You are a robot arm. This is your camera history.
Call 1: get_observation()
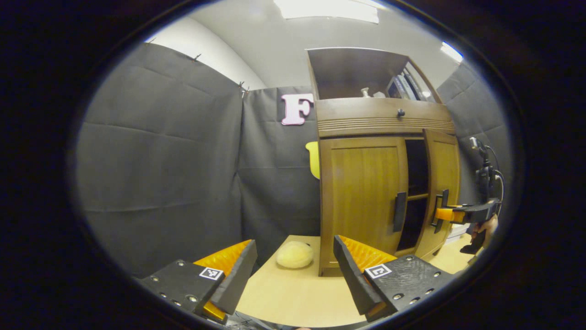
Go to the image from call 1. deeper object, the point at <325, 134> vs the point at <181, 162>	point at <181, 162>
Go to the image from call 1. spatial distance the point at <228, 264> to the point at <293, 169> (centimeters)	96.0
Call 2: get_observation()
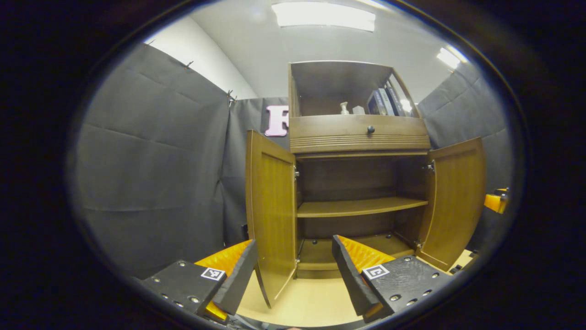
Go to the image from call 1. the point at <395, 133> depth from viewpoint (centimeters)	37.4
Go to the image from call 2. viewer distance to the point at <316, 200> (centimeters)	78.6
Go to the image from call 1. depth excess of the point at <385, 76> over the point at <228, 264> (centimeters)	49.3
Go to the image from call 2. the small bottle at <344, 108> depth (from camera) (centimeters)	72.1
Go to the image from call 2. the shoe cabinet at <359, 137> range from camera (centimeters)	47.8
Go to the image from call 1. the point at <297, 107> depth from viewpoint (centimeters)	111.1
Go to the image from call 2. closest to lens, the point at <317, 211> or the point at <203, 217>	point at <317, 211>
